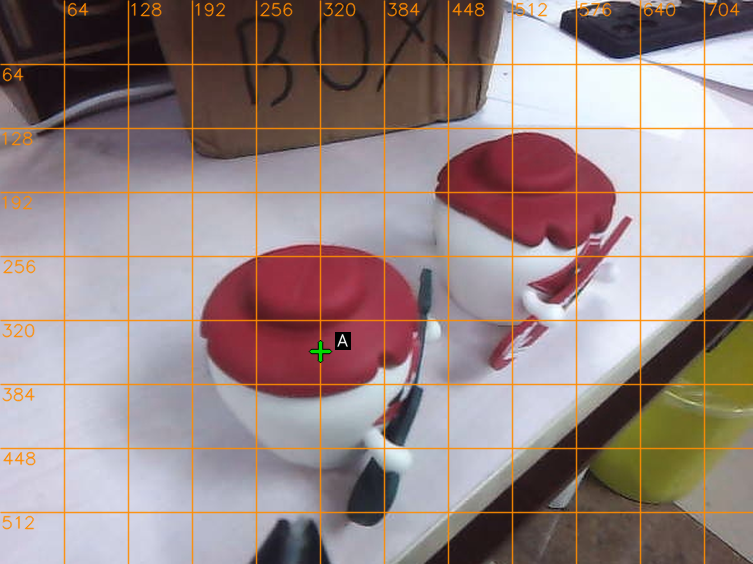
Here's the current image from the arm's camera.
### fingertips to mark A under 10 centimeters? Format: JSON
{"answer": true}

